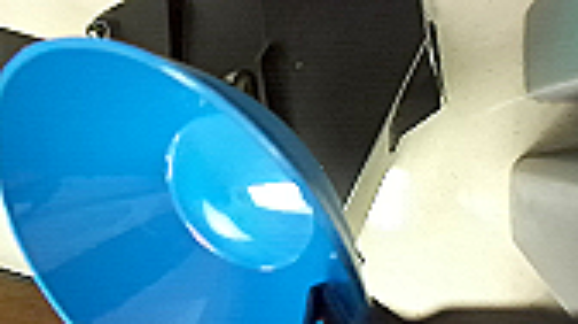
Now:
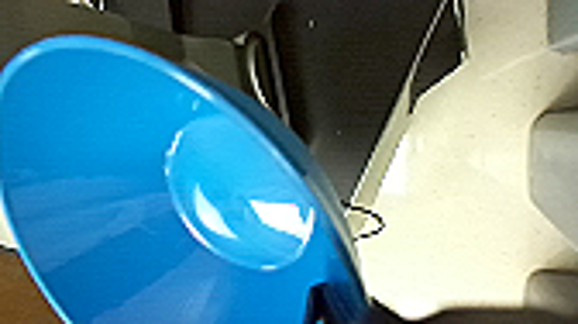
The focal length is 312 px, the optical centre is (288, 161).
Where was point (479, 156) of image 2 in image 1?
[463, 195]
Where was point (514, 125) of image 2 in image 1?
[495, 167]
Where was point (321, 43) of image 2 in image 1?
[308, 83]
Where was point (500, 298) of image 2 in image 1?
out of view
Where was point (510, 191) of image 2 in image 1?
[493, 231]
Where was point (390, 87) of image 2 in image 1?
[371, 128]
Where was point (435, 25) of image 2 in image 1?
[413, 69]
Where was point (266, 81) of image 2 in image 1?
hidden
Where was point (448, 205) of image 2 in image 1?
[433, 242]
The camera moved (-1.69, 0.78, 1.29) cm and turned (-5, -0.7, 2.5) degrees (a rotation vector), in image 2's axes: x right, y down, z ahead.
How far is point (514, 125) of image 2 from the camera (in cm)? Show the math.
Same point in image 1: (495, 167)
Lens distortion: small
With the camera's turn undone = (495, 167) rotated by (5, 0.7, -2.5) degrees = (501, 130)
Shift in x = 501 - 514 = -13 px
Pixels from centre = 501 - 288 = 213 px
Depth = (focal length * move right - pixels from centre * move ahead) / shift = (312 * (-1.69) - 213 * 1.29) / (-13) = (-527.28 - 274.77) / (-13) = -802.05 / (-13) = 61.7 cm
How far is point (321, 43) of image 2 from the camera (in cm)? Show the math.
Same point in image 1: (308, 83)
Lens distortion: small
With the camera's turn undone = (308, 83) rotated by (5, 0.7, -2.5) degrees = (308, 52)
Shift in x = 308 - 321 = -13 px
Pixels from centre = 308 - 288 = 20 px
Depth = (focal length * move right - pixels from centre * move ahead) / shift = (312 * (-1.69) - 20 * 1.29) / (-13) = (-527.28 - 25.8) / (-13) = -553.08 / (-13) = 42.5 cm
